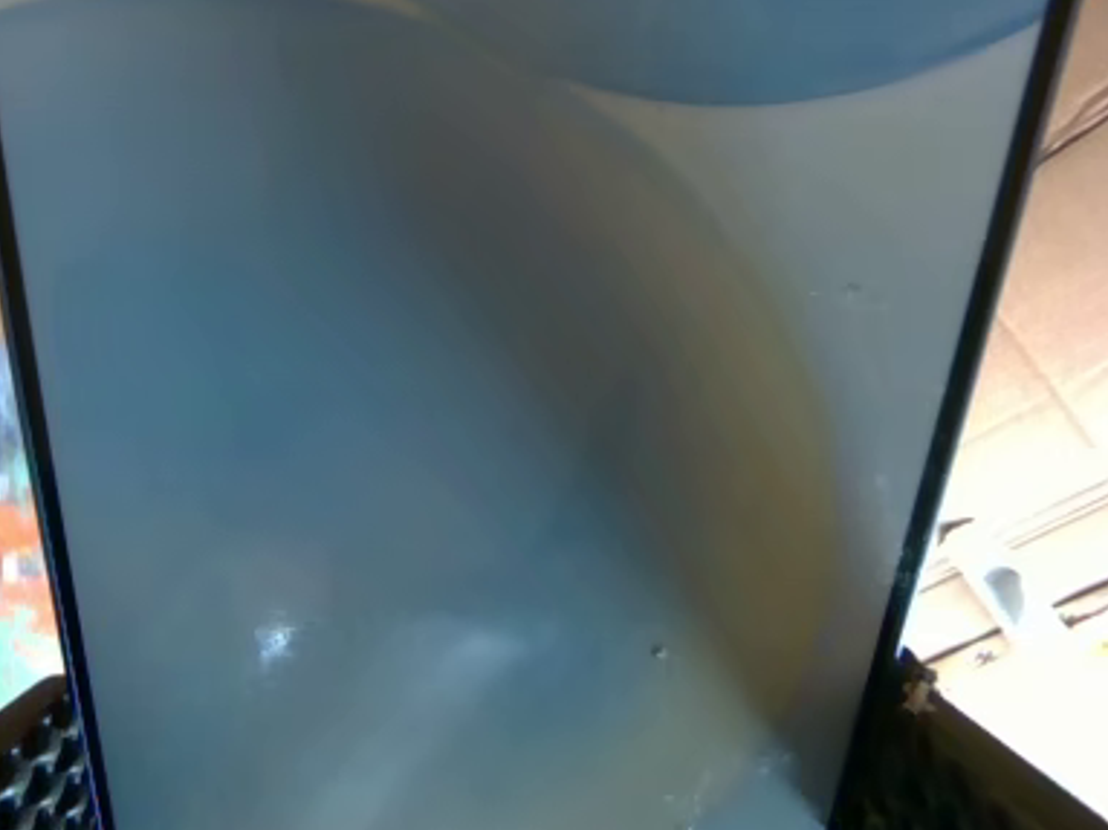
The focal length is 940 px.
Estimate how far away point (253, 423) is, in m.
0.074
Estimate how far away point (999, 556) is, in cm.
91.2
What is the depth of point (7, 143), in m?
0.065
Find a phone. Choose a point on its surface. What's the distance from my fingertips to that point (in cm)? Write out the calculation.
Where the fingertips would meet: at (424, 725), depth ≈ 9.5 cm
Phone: at (504, 163), depth ≈ 6.6 cm
Forward = object depth − fingertip depth = 6.6 − 9.5 = -2.9 cm
Right of the fingertips ≈ 0.6 cm
Down from the fingertips ≈ -5.0 cm
Distance = √(forward² + right² + down²) = √((-2.9)² + 0.6² + (-5.0)²) = 5.8 cm
